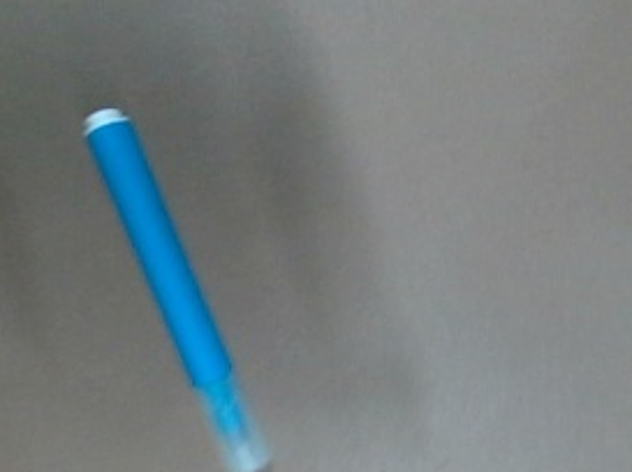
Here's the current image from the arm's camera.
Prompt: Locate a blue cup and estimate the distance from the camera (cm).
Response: blue cup not visible

Prompt: How far is the spot at pixel column 378, row 167 from me, looking through this camera in cm? Leave out the unit.
Response: 32

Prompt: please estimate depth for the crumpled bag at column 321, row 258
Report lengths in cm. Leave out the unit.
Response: no crumpled bag in this image

Prompt: What's the camera depth reading for the spot at pixel column 207, row 271 in cm? Leave out the unit.
Response: 31

